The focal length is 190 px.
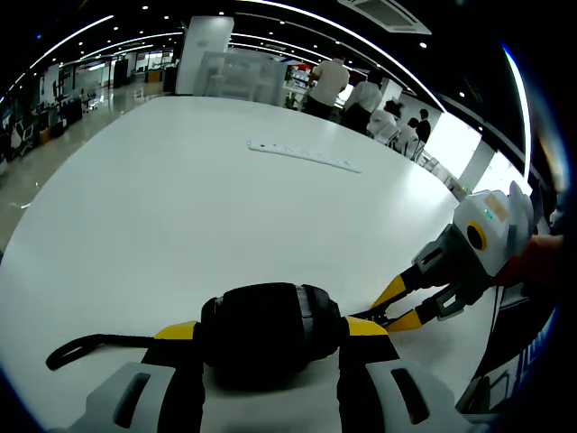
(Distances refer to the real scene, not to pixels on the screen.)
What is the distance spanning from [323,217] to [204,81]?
972 mm

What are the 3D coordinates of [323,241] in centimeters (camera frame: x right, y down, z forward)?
(5.9, 1.6, 24.0)

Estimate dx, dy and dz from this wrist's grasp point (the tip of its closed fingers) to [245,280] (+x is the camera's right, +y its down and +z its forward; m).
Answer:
(-0.033, -0.009, 0.059)

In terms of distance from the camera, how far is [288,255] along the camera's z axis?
0.21 metres

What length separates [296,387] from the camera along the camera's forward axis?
0.380 feet

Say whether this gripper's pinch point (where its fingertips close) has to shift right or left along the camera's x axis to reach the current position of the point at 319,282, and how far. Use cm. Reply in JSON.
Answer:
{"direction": "right", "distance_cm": 4.2}

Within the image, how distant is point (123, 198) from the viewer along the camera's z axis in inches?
7.60

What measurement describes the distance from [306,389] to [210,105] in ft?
2.58

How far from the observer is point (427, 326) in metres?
0.18

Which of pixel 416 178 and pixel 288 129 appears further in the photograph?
pixel 416 178

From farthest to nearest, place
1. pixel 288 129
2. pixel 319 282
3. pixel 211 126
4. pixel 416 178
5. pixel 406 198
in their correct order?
pixel 416 178 → pixel 288 129 → pixel 406 198 → pixel 211 126 → pixel 319 282

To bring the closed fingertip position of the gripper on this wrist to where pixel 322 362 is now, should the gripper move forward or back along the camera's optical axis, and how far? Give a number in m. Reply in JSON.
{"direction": "forward", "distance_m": 0.020}

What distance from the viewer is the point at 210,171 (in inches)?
10.90

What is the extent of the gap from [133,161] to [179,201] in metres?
0.15

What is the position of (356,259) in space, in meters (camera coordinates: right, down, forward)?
(0.105, 0.041, 0.235)

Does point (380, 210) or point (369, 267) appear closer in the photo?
point (369, 267)

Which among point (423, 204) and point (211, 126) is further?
point (423, 204)

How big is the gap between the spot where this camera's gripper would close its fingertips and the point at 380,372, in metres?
0.07

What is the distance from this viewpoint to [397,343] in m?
0.16

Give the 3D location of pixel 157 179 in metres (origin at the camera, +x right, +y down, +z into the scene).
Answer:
(-0.175, -0.072, 0.235)

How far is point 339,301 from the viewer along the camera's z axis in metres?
0.18

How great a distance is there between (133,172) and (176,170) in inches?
2.93

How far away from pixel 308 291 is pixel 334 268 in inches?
5.31

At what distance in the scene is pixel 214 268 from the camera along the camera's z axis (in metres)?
0.17

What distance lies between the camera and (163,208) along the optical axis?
7.99 inches

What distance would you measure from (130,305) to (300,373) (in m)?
0.16

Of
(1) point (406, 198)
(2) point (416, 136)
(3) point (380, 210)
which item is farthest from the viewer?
(2) point (416, 136)
